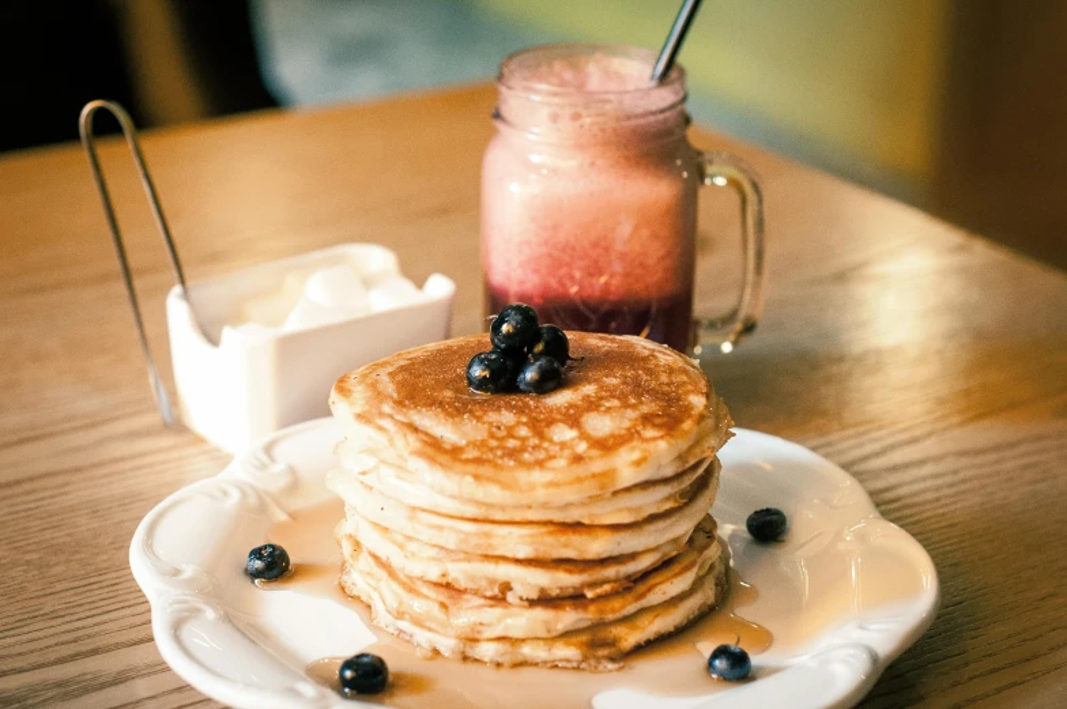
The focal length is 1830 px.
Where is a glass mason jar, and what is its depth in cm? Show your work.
Pixel: (604, 198)
Endpoints: (526, 51), (683, 350)
Apparent size = sqrt((683 - 526)^2 + (350 - 51)^2) = 338 px
Physical size ≈ 12.0 cm
Depth = focal length * physical size / apparent size = 1830 * 12.0 / 338 = 65.0 cm
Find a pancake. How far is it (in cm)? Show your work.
Pixel: (531, 501)
Endpoints: (327, 482), (713, 501)
Apparent size = sqrt((713 - 327)^2 + (501 - 482)^2) = 386 px
Physical size ≈ 11.1 cm
Depth = focal length * physical size / apparent size = 1830 * 11.1 / 386 = 52.6 cm
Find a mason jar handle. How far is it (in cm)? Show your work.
Pixel: (750, 249)
Endpoints: (732, 350), (739, 158)
Apparent size = sqrt((739 - 732)^2 + (350 - 158)^2) = 192 px
Physical size ≈ 7.2 cm
Depth = focal length * physical size / apparent size = 1830 * 7.2 / 192 = 68.6 cm
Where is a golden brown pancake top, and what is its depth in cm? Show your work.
Pixel: (524, 425)
Endpoints: (331, 406), (715, 400)
Apparent size = sqrt((715 - 331)^2 + (406 - 400)^2) = 384 px
Physical size ≈ 11.2 cm
Depth = focal length * physical size / apparent size = 1830 * 11.2 / 384 = 53.4 cm
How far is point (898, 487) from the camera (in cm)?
61.4
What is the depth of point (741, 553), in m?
0.570
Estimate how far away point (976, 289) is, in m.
0.763
